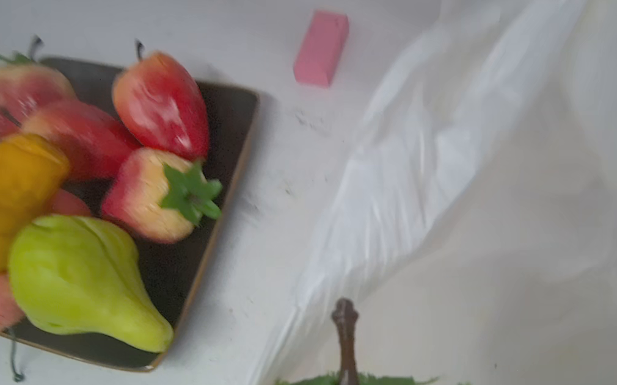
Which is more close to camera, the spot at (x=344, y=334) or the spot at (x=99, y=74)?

the spot at (x=344, y=334)

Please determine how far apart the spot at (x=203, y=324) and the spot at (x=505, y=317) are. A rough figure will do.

0.19 m

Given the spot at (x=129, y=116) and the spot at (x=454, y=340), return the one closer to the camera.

the spot at (x=454, y=340)

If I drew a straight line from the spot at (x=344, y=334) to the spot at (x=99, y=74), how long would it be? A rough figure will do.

0.35 m

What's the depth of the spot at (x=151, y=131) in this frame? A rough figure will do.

0.29 m

